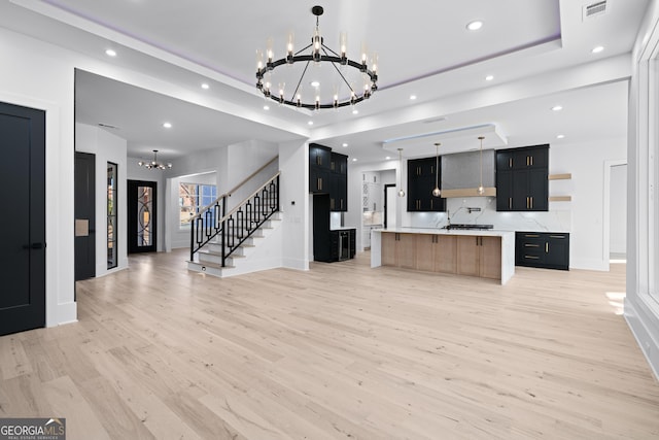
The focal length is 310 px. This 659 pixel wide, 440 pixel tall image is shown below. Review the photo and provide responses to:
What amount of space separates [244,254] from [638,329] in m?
6.18

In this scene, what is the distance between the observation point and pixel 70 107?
3.62 m

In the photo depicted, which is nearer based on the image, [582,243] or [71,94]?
[71,94]

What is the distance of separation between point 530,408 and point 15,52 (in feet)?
18.4

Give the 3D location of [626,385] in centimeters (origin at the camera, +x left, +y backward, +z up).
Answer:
(-221, -234, -124)

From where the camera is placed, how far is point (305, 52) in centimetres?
394

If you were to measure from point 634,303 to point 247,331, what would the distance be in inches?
163

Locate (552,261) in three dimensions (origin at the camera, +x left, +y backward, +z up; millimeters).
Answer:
(-5286, -7430, -977)

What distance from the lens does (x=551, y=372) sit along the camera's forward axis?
99.6 inches

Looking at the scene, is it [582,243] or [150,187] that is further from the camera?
[150,187]

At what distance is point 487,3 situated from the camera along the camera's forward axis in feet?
10.1

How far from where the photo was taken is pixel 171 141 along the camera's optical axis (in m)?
7.86

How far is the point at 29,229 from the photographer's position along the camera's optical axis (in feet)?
11.1

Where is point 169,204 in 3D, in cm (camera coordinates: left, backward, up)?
(535, -1046, 52)

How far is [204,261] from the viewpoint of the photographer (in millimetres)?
7051

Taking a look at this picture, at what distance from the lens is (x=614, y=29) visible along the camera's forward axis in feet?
10.7

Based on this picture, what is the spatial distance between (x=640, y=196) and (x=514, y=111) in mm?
2578

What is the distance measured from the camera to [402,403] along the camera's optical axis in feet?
6.89

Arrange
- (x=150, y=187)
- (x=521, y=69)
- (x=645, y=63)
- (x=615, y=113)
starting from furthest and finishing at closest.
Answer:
(x=150, y=187), (x=615, y=113), (x=521, y=69), (x=645, y=63)

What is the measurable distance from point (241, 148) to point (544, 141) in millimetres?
7509

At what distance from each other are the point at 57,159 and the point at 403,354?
4.27 m

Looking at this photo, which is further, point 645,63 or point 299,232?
point 299,232

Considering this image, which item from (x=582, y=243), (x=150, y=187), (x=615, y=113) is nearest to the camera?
(x=615, y=113)
